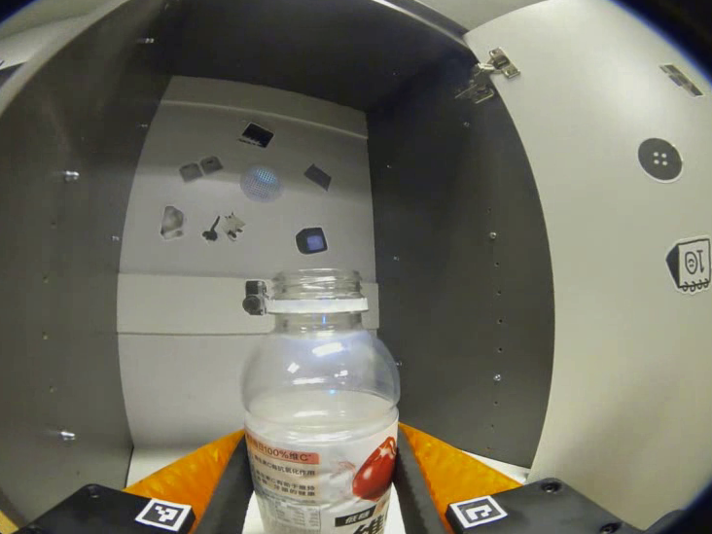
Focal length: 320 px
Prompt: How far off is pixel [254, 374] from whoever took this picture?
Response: About 3.9 in

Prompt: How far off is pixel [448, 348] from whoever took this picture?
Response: About 12.6 in

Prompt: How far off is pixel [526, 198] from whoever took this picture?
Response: About 10.0 in

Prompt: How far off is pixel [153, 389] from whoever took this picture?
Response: About 10.9 in

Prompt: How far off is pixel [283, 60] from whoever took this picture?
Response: About 13.9 in

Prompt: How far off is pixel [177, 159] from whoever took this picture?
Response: About 13.5 in

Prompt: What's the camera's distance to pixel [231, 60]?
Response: About 13.3 in

